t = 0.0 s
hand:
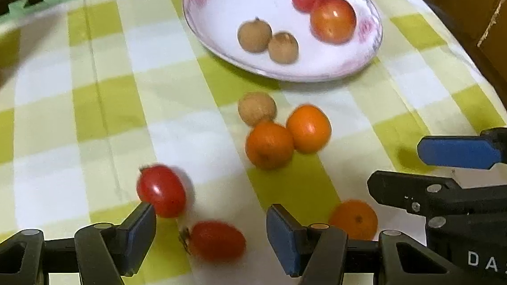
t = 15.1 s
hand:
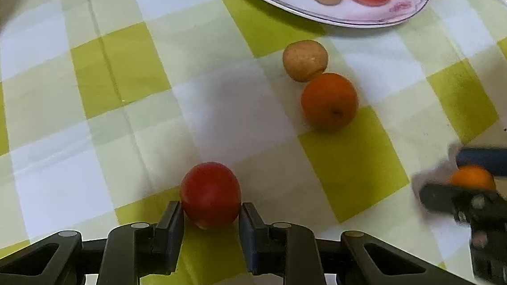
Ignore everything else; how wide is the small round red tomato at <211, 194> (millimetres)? About 27mm.
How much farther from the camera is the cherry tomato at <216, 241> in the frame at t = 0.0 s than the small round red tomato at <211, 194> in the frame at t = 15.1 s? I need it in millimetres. 44mm.
